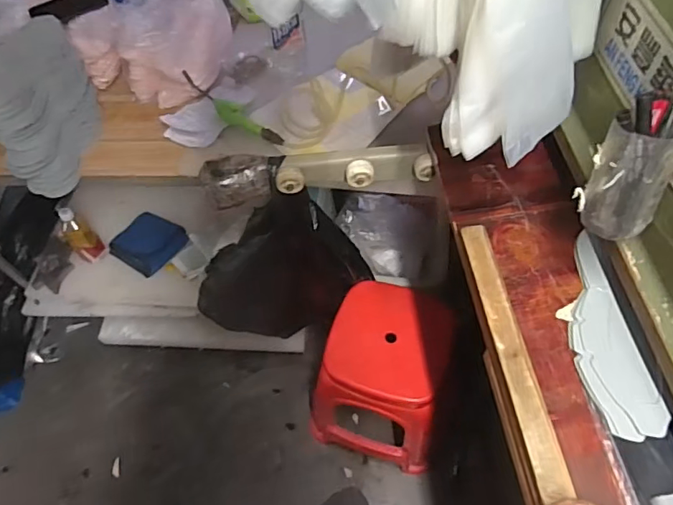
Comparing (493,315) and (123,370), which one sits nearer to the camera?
(493,315)

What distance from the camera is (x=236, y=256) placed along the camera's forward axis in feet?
3.077

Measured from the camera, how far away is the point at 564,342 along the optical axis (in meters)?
0.582

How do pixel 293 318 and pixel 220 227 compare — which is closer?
pixel 293 318

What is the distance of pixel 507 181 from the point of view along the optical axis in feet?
2.330

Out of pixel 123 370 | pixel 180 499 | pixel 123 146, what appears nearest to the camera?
pixel 123 146

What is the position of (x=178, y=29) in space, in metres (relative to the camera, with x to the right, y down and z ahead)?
(-0.341, -0.480, 1.102)

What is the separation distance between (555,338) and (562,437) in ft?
0.371

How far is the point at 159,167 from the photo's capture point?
1013 millimetres

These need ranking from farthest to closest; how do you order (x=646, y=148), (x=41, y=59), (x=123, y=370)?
(x=123, y=370)
(x=41, y=59)
(x=646, y=148)

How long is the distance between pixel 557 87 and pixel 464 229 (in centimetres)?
22.1

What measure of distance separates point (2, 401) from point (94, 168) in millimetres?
779

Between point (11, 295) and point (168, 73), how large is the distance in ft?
2.595

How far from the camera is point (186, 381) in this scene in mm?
1464

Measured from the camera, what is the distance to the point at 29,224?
1.478m

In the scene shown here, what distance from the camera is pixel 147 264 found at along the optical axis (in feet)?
4.443

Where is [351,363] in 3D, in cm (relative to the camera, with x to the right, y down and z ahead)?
(3.2, 23.6, 107.7)

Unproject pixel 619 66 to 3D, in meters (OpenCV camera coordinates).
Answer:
(0.319, -0.210, 0.563)

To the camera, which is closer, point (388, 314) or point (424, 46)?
point (424, 46)

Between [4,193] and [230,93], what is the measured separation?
2.452 ft

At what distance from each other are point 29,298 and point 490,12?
137.1 cm

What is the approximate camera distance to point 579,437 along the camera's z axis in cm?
52.5

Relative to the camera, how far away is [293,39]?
3.478 ft
